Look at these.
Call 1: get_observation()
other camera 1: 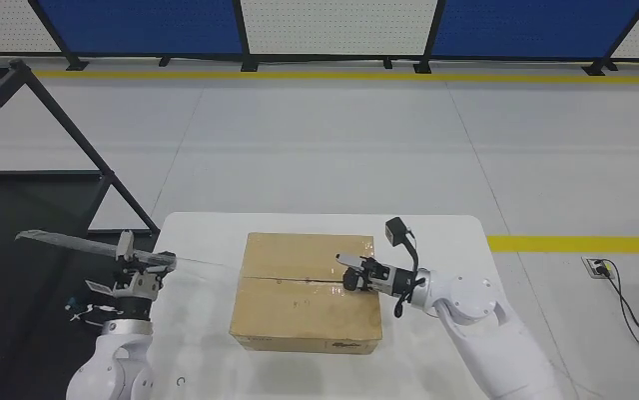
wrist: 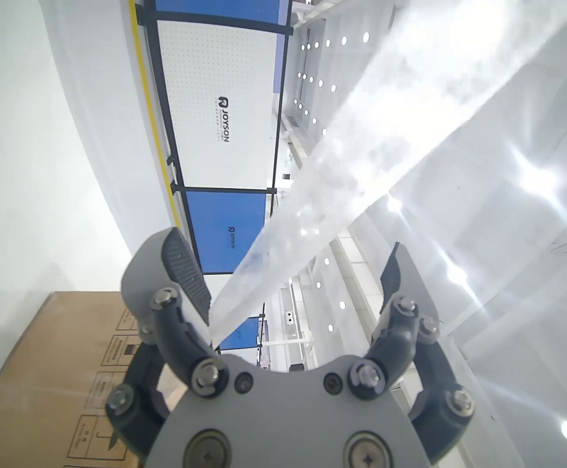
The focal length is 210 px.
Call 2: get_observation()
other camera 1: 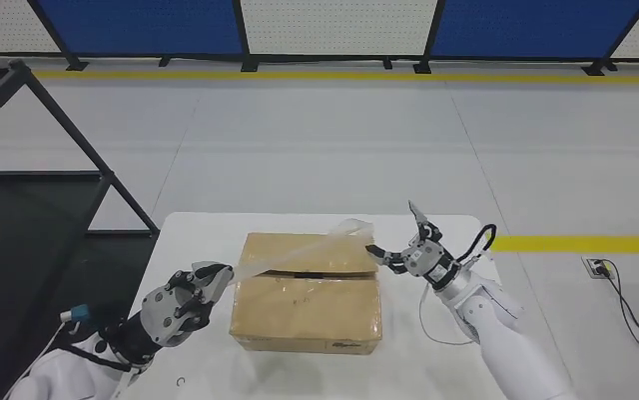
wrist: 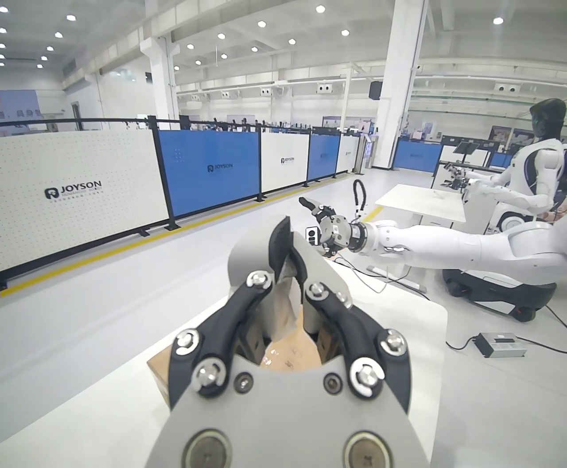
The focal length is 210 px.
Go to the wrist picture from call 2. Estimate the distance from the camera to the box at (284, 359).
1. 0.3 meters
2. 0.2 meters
1
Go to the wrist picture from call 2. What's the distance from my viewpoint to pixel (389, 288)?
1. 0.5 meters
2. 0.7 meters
2
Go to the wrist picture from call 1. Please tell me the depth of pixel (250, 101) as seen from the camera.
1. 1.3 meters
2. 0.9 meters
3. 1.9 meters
3
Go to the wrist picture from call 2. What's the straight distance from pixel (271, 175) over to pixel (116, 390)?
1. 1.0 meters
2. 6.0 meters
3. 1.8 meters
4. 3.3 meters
4
